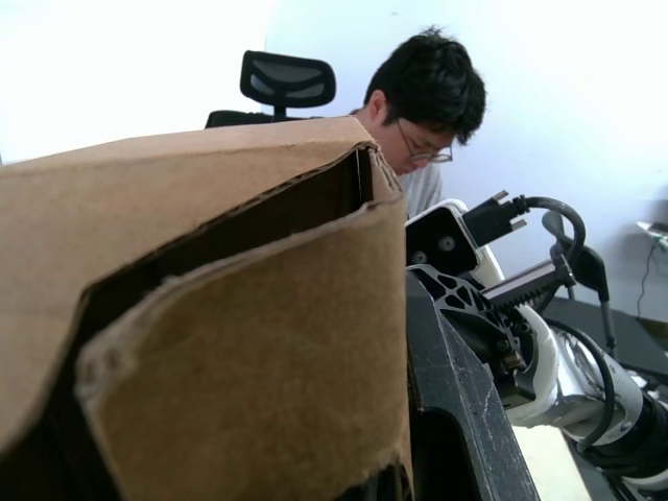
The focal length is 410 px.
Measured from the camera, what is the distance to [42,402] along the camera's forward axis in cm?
5.1

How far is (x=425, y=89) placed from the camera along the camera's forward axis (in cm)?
76.9

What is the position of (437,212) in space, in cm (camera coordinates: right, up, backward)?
(5.2, 1.9, -20.8)

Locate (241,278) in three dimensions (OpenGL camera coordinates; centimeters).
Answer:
(-1.2, -0.4, -5.3)

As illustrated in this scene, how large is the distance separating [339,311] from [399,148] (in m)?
0.819

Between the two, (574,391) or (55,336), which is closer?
(55,336)

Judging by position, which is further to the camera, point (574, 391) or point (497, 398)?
point (574, 391)

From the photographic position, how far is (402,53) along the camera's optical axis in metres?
0.786

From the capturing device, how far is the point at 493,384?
0.066 meters

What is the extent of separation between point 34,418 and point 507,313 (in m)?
0.162

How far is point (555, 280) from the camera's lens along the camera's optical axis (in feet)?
0.532

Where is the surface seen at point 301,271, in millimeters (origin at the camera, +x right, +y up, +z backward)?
(-4, -3, -55)

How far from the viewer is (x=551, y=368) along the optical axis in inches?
7.18

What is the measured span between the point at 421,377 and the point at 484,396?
0.034 feet

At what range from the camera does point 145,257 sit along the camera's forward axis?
61mm

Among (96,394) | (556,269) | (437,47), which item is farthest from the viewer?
(437,47)

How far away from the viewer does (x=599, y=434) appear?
0.249 metres

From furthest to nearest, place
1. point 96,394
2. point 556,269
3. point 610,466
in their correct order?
point 610,466, point 556,269, point 96,394

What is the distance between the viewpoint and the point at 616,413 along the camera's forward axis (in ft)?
0.819

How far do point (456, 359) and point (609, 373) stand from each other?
238mm

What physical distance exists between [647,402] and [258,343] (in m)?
0.312

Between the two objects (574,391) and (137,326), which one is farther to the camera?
(574,391)

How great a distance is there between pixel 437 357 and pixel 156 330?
4.2 centimetres
